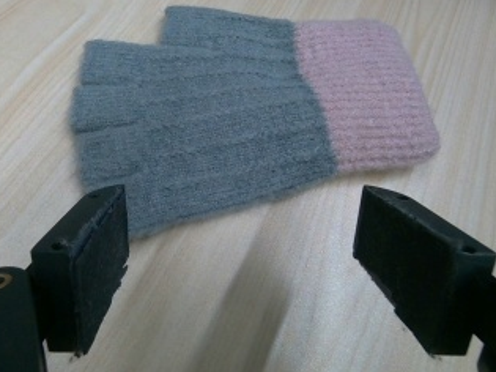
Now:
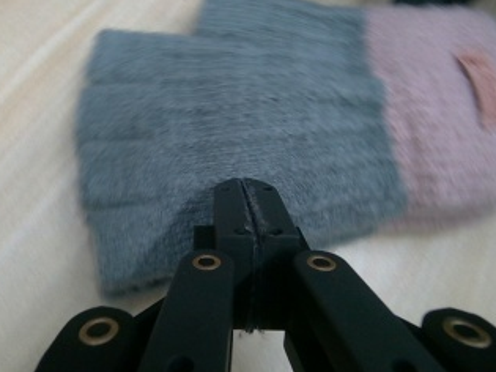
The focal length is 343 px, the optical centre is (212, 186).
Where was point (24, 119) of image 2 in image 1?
[24, 119]
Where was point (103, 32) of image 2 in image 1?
[88, 43]
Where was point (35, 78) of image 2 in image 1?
[32, 84]
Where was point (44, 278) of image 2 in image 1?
hidden
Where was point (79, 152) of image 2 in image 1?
[76, 143]
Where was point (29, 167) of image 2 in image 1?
[31, 160]
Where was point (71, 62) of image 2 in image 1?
[63, 69]
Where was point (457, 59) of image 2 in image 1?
moved
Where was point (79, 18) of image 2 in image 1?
[68, 32]
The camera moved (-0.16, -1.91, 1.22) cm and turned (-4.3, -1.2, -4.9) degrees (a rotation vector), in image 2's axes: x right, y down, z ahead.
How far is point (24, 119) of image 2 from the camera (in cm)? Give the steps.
Same point in image 1: (24, 119)
Lens distortion: small
With the camera's turn undone = (24, 119) rotated by (4.3, 1.2, 4.9) degrees = (37, 77)
Shift in y = 77 - 119 = -42 px
Pixels from centre = 77 - 186 = -109 px
Depth = (focal length * move down - pixels from centre * move ahead) / shift = (343 * (-1.91) - (-109) * 1.22) / (-42) = (-655.13 - (-132.98)) / (-42) = -522.15 / (-42) = 12.4 cm
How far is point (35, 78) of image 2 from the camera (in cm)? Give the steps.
Same point in image 1: (32, 84)
Lens distortion: small
With the camera's turn undone = (32, 84) rotated by (4.3, 1.2, 4.9) degrees = (47, 41)
Shift in y = 41 - 78 = -37 px
Pixels from centre = 41 - 186 = -145 px
Depth = (focal length * move down - pixels from centre * move ahead) / shift = (343 * (-1.91) - (-145) * 1.22) / (-37) = (-655.13 - (-176.9)) / (-37) = -478.23 / (-37) = 12.9 cm
